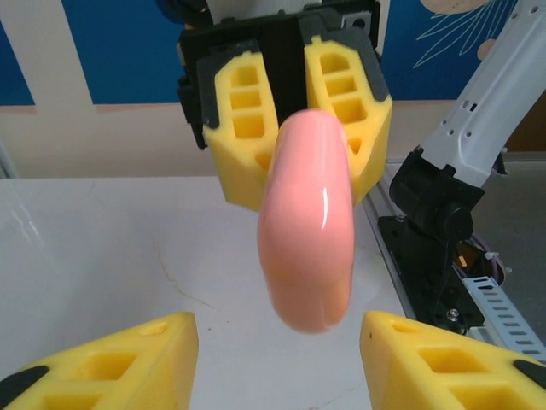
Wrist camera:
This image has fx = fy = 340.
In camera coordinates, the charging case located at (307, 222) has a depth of 6.7cm.
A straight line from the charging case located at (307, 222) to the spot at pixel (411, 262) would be 40.1cm long.
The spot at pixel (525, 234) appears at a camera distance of 50.8cm.
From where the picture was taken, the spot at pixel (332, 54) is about 12.9cm away.
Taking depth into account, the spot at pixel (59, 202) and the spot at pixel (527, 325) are 70.8cm apart.
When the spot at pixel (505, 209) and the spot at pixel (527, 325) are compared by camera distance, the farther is the spot at pixel (505, 209).
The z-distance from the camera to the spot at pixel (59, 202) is 58.6cm.
